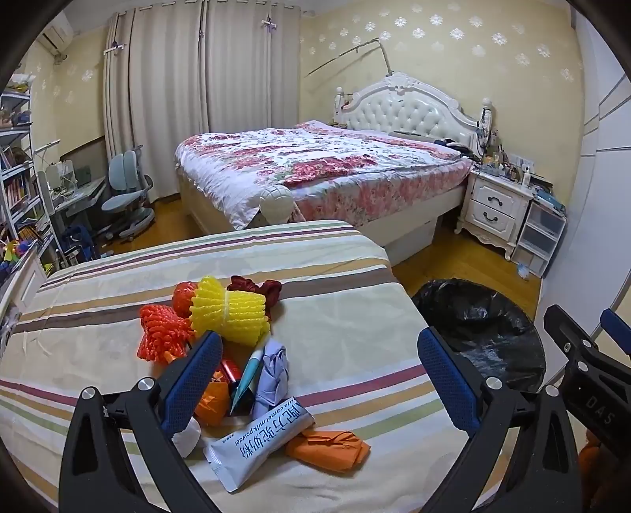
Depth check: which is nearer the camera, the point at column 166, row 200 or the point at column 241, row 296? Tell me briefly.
The point at column 241, row 296, it seems.
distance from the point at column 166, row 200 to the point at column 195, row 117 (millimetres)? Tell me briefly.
Close to 1027 millimetres.
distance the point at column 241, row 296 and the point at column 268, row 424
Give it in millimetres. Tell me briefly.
113 millimetres or so.
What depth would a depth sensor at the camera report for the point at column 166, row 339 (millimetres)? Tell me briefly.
Looks like 169 millimetres.
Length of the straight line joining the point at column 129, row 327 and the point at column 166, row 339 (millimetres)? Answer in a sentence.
They're about 128 millimetres apart.
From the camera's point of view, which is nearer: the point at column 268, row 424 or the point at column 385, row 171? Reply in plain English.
The point at column 268, row 424, by the look of it.
